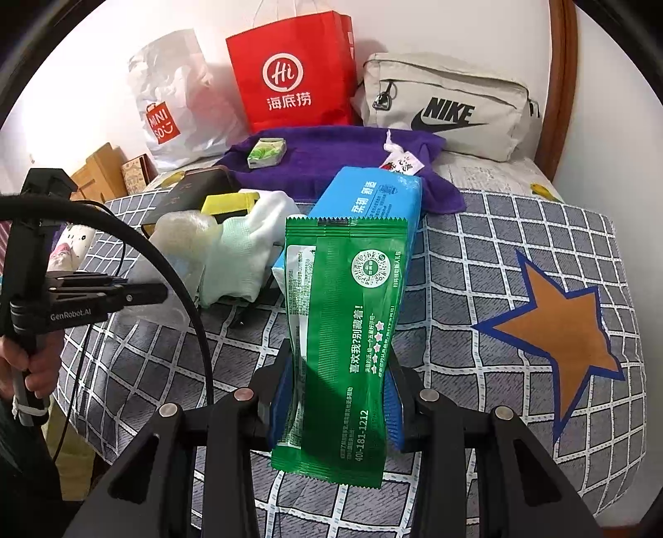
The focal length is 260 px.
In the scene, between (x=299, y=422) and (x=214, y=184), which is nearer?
(x=299, y=422)

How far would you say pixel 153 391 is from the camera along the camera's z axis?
0.174 meters

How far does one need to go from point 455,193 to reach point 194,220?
288 mm

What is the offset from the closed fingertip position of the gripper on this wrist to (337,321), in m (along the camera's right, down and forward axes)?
(-0.001, -0.021, -0.028)

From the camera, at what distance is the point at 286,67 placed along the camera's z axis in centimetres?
34.4

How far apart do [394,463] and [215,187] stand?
33.4 centimetres

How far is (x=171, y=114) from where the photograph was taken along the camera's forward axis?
35.6cm

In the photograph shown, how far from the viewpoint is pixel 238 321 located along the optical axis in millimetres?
211

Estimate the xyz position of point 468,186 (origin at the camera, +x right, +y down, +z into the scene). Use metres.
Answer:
(0.194, -0.140, 0.321)

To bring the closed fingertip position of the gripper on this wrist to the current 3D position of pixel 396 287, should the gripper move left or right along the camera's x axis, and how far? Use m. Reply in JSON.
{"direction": "right", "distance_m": 0.022}

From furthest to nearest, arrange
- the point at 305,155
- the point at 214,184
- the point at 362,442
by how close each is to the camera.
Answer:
the point at 305,155 → the point at 214,184 → the point at 362,442

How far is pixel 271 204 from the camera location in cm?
21.2

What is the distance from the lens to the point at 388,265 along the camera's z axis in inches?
3.96

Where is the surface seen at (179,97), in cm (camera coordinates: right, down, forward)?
(-31.3, -36.7, 33.4)

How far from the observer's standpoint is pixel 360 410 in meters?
0.092

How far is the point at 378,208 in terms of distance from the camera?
198mm

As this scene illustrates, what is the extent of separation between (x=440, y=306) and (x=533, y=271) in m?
0.129

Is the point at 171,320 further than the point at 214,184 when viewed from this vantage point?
No

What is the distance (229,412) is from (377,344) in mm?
60

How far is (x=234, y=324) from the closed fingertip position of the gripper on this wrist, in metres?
0.122

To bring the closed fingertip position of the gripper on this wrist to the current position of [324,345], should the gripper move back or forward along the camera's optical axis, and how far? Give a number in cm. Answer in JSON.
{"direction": "back", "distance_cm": 2.9}

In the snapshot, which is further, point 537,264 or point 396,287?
point 537,264

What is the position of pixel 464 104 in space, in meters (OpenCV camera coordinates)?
(0.222, -0.311, 0.324)

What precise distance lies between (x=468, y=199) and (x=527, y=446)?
0.301 metres

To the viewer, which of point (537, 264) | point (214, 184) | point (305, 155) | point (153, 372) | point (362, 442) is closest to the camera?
point (362, 442)

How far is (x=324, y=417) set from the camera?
9.3cm

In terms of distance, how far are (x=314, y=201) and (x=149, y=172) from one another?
85.4 centimetres
